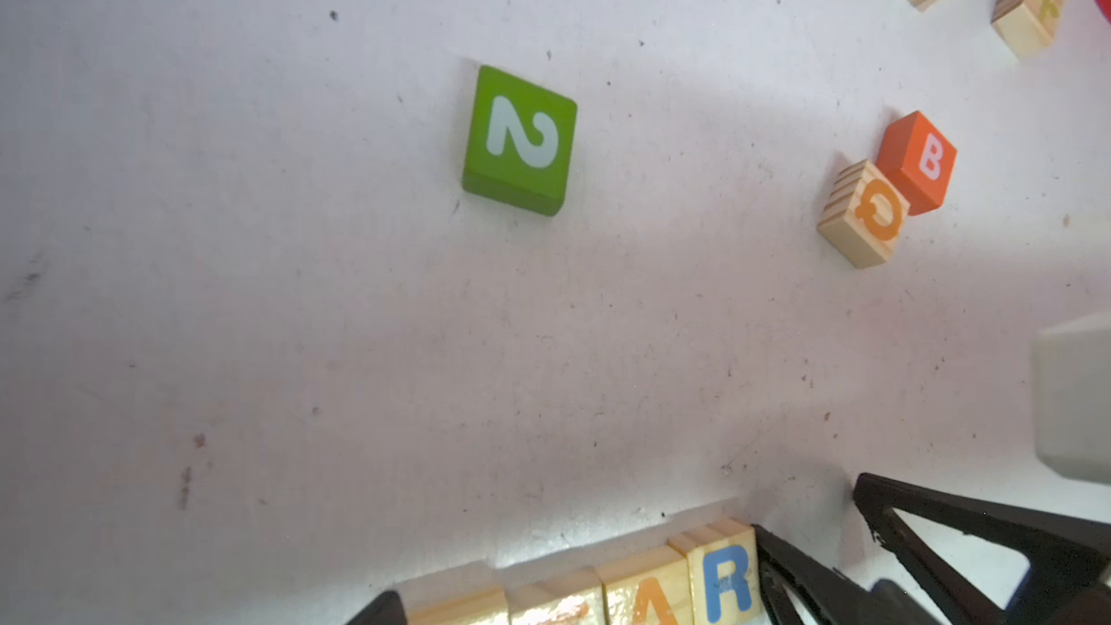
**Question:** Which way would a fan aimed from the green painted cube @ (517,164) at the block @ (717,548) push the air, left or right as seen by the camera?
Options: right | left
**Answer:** right

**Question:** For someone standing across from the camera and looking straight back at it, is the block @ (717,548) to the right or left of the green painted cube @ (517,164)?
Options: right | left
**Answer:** left

